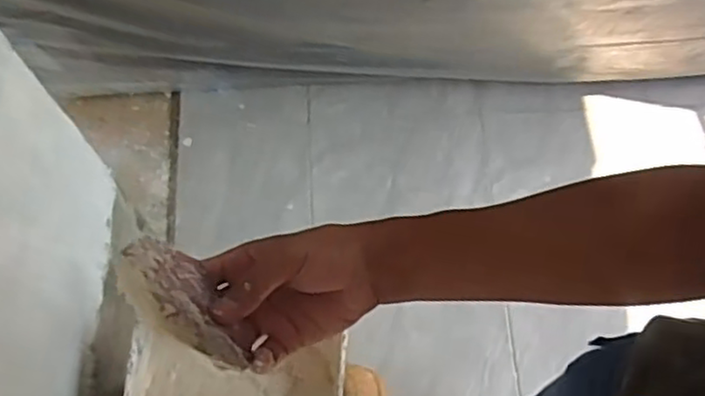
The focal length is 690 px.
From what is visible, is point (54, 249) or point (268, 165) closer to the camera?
point (54, 249)

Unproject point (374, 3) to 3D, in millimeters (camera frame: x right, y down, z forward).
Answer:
(34, -296, 1049)

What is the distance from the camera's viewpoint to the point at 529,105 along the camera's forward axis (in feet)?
5.150

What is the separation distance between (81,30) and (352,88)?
0.585 meters

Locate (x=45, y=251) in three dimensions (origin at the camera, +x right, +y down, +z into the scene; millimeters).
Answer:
(-365, 64, 819)

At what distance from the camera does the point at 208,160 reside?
4.989ft

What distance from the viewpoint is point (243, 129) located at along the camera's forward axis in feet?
5.091

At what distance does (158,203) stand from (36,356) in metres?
0.719

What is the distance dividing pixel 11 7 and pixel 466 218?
38.45 inches

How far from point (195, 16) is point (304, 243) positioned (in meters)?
0.822

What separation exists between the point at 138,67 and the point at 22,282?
731mm

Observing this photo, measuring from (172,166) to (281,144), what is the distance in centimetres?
24.8

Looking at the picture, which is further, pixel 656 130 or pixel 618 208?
pixel 656 130

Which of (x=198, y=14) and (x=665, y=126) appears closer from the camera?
(x=198, y=14)

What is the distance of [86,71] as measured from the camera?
4.587 feet

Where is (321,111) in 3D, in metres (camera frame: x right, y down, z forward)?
(-0.069, -0.194, 1.533)

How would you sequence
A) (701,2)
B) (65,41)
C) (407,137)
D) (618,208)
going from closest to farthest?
1. (618,208)
2. (701,2)
3. (65,41)
4. (407,137)

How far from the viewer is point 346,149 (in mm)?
1520

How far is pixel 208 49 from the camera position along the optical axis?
4.279 feet

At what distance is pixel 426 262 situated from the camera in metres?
0.460

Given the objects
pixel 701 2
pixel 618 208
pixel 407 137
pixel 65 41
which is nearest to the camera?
pixel 618 208

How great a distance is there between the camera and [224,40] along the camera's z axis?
4.147 feet

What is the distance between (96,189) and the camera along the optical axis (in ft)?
3.328
